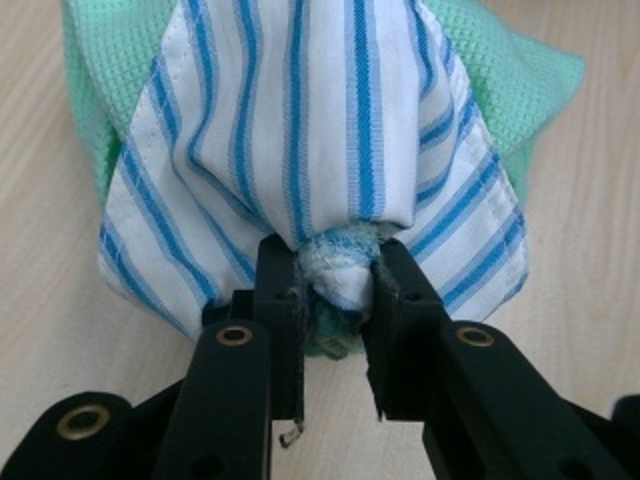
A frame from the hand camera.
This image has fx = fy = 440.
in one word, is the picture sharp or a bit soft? soft
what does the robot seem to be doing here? gripping some bunched-up cloth
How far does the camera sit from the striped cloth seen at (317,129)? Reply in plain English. Looks like 3.3 inches.
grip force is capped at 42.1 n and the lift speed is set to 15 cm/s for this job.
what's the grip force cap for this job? 42.1 n
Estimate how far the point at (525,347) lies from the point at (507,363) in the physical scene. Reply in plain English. It comes to 4.3 inches.
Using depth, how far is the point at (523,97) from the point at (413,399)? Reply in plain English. Somewhere around 3.2 inches.
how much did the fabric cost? can't tell from the photo
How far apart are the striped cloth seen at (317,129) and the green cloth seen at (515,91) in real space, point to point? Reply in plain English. My estimate is 2.3 inches.
